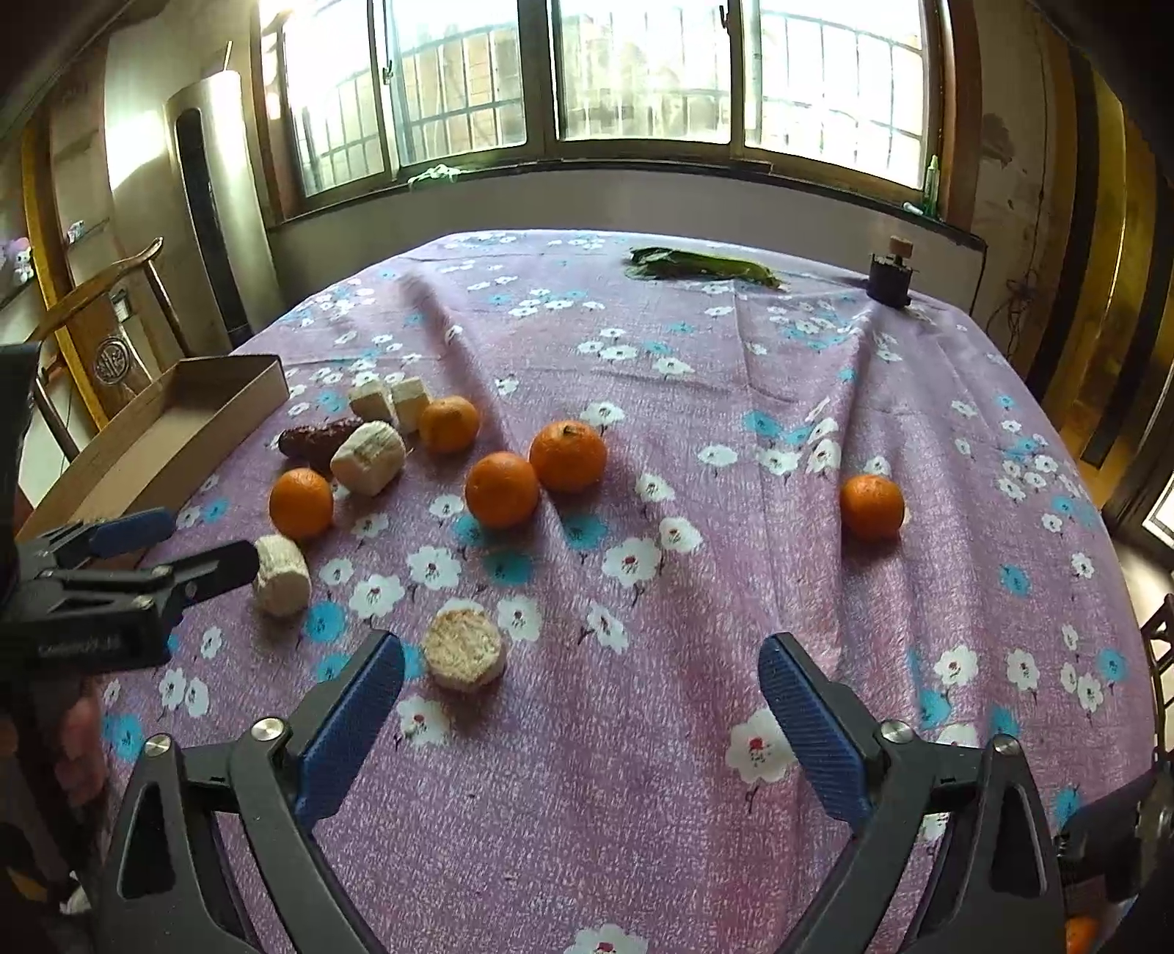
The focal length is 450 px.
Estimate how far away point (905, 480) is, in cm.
20.8
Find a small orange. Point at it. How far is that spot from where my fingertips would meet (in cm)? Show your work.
Where the fingertips would meet: pixel (583, 631), depth ≈ 12.9 cm
Small orange: pixel (503, 481), depth ≈ 18.8 cm
Ahead = object depth - fingertip depth = 18.8 - 12.9 = 5.9 cm
Right of the fingertips ≈ -3.3 cm
Down from the fingertips ≈ -4.7 cm
Distance = sqrt(ahead^2 + right^2 + down^2) = sqrt(5.9^2 + (-3.3)^2 + (-4.7)^2) = 8.2 cm
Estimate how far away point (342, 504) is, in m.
0.22
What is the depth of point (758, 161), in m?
0.92
